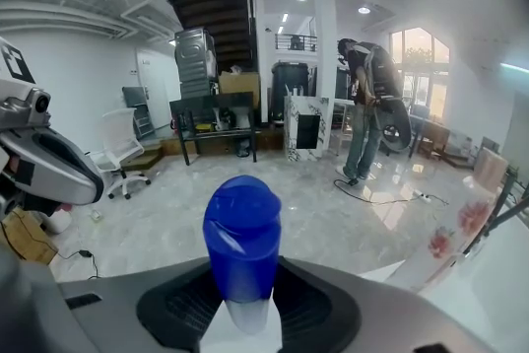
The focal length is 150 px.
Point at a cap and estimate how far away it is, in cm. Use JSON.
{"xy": [242, 231], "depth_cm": 6.4}
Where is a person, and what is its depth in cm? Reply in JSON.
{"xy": [367, 107], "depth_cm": 110.4}
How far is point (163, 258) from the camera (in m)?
0.807
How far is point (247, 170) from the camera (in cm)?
175.1
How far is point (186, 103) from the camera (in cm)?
153.8
